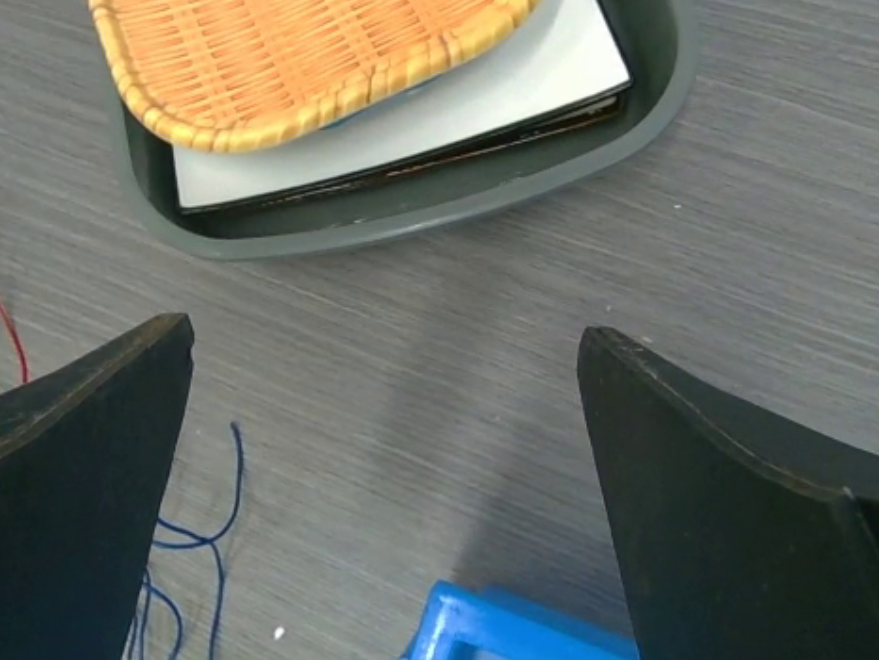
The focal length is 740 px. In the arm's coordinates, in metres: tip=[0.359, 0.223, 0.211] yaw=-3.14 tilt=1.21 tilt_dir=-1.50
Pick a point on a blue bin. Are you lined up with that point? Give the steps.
Blue bin: at (487, 649)
Spot straight below the gripper: (462, 430)
Gap right in the image ≈ 0.015 m
Gap up in the image ≈ -0.070 m
Image right, in the arm's axes = (cos(yaw), sin(yaw)) = (cos(-3.14), sin(-3.14)) = (-1.000, -0.002)
Image up, in the arm's axes = (-sin(yaw), cos(yaw)) = (0.002, -1.000)
Move = gap right * image right + gap up * image up = 0.015 * (-1.000, -0.002) + (-0.070) * (0.002, -1.000) = (-0.015, 0.070) m
Goal = tip + move = (0.359, 0.223) + (-0.015, 0.070) = (0.344, 0.293) m
Length of the move = sqrt((-0.015)^2 + 0.070^2) = 0.072 m
Lined up (within 0.02 m)? 0.072 >= 0.02, so no
